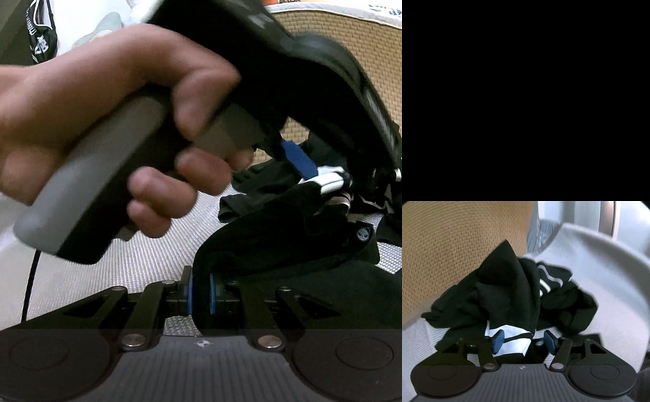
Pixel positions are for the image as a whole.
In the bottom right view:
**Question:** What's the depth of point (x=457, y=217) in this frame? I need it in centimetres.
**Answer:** approximately 22.3 centimetres

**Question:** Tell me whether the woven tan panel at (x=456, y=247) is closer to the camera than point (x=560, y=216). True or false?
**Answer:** true

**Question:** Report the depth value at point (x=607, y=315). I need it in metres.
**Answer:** approximately 0.235 metres

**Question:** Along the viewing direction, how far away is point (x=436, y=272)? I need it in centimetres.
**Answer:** approximately 28.2 centimetres

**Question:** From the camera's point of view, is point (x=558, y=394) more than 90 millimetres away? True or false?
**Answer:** false

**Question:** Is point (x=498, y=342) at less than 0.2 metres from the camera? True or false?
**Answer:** true

